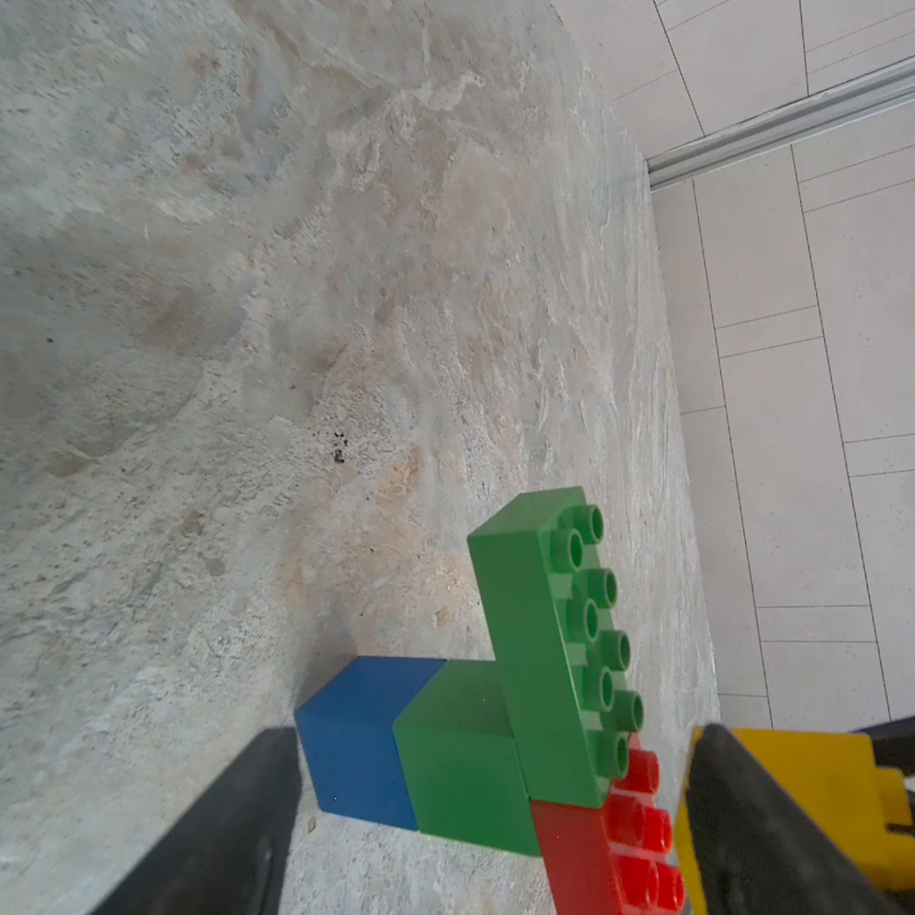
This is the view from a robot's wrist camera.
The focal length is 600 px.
With the camera's rightward direction counted as positive, is the sideways correction the gripper needs to line up with the blue brick @ (349,716) positive or negative?
Options: negative | positive
negative

Would denying that the blue brick @ (349,716) is to the left of the long green brick @ (545,583) be a mistake?
Options: no | yes
yes

